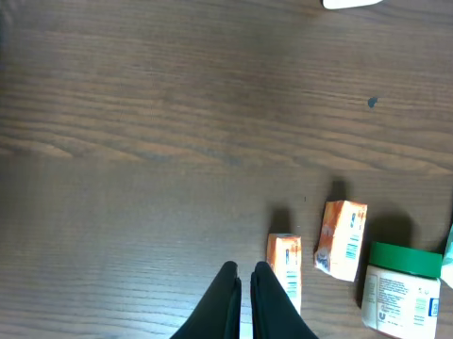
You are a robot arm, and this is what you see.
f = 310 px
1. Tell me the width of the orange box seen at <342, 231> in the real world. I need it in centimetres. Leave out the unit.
4.3
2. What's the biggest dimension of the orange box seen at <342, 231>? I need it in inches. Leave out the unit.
2.8
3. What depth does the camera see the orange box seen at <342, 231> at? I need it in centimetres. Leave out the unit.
29.4
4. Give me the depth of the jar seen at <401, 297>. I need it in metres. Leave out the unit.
0.280
